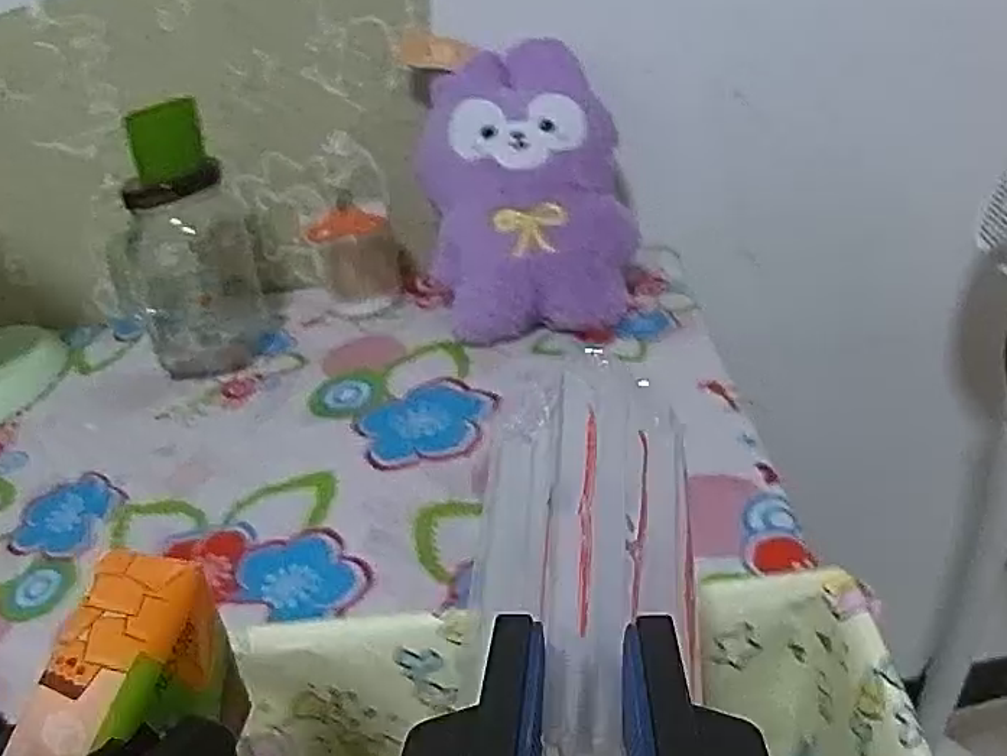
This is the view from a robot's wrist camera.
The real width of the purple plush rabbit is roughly 12.3cm.
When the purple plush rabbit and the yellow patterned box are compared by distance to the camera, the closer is the yellow patterned box.
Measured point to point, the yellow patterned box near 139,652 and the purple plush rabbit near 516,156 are 48.8cm apart.
